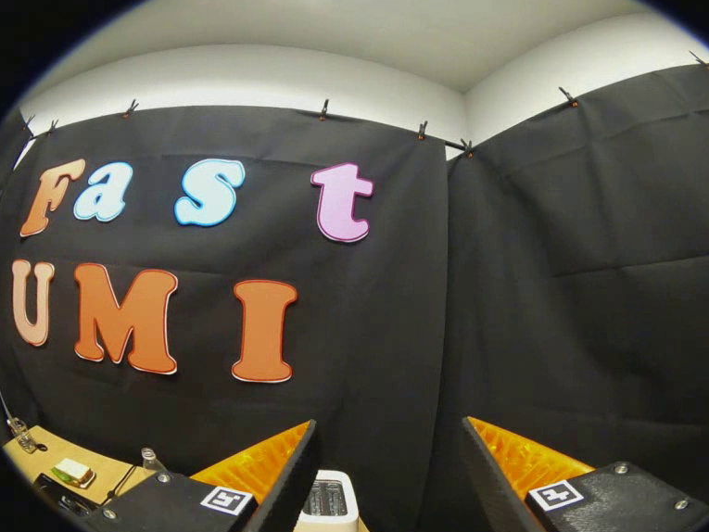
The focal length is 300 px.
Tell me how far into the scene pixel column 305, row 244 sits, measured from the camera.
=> 68.3 centimetres
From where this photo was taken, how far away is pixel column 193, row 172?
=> 61.7 centimetres
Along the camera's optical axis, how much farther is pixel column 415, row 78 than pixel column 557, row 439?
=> 142.7 centimetres
